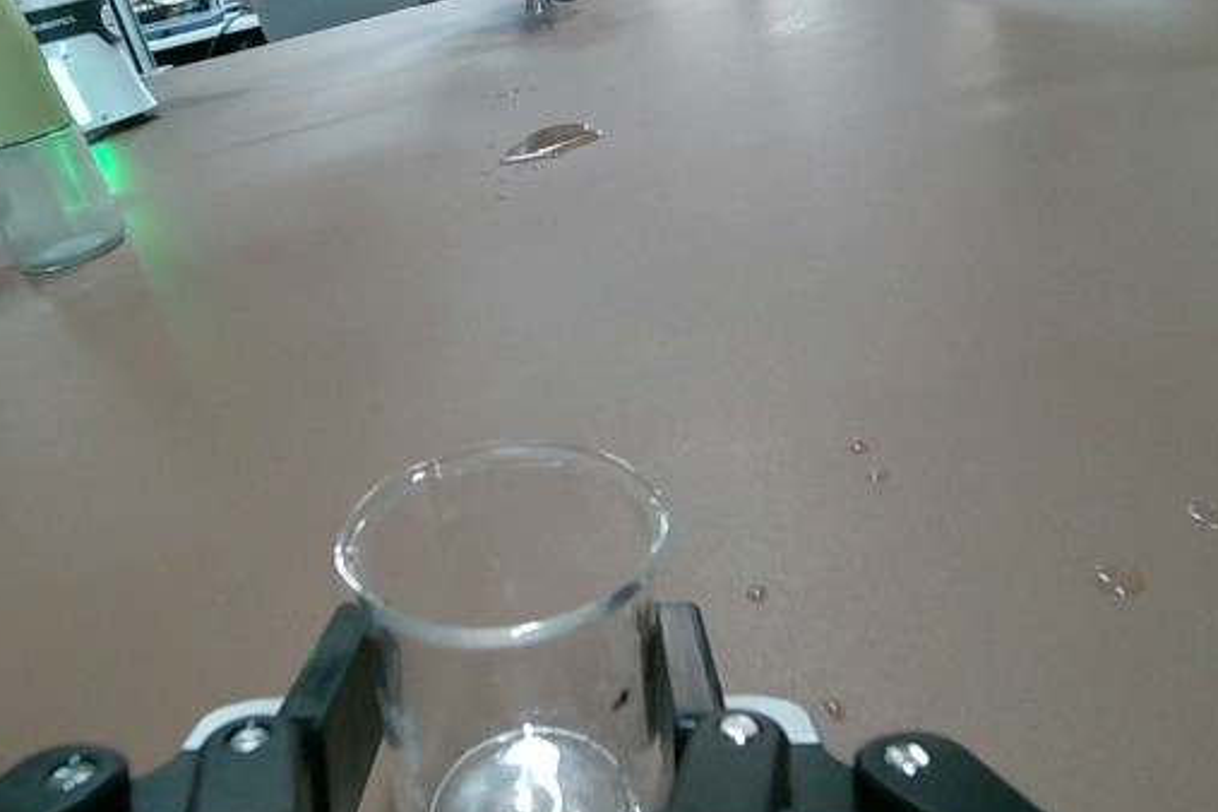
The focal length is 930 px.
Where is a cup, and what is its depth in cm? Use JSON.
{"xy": [498, 565], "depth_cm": 16.8}
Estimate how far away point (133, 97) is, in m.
1.134
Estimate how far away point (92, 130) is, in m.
1.086
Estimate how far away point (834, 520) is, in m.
0.233
